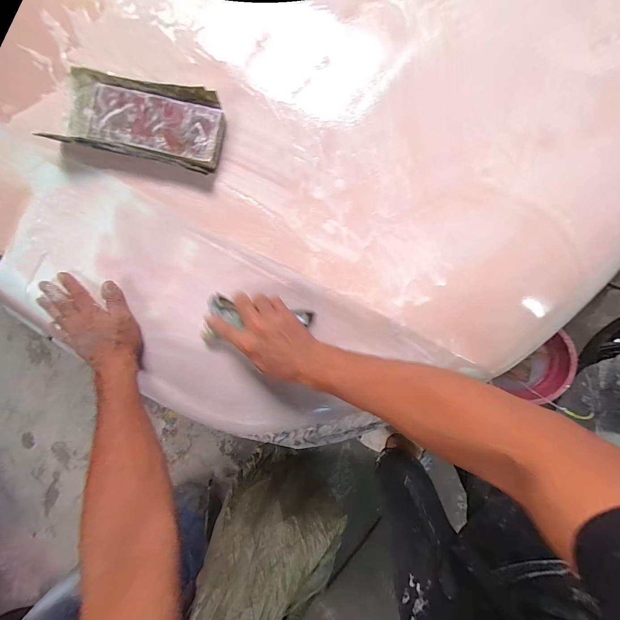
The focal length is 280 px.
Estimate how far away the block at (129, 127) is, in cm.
39.1
